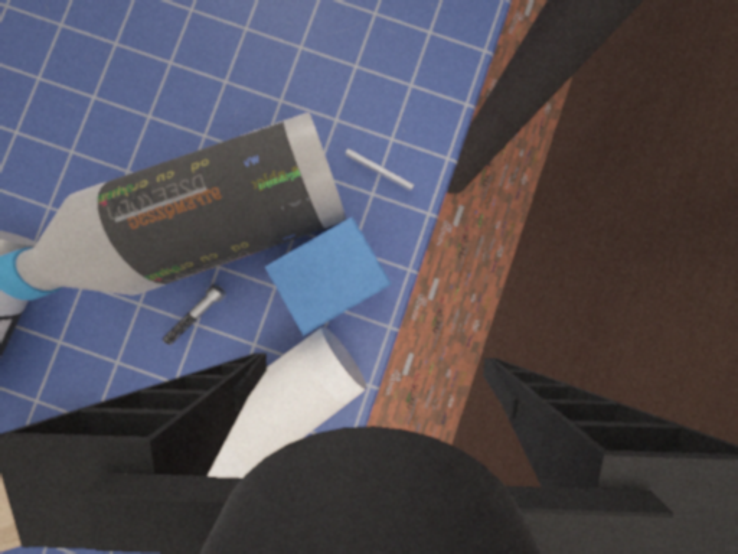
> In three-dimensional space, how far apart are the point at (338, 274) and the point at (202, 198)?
8.0 cm.
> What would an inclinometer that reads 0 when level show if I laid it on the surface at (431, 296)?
0 degrees.
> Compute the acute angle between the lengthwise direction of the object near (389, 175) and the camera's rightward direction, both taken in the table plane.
29 degrees.
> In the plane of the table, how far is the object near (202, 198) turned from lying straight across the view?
20 degrees.
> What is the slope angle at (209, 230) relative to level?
39 degrees.
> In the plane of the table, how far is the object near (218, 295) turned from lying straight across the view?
45 degrees.
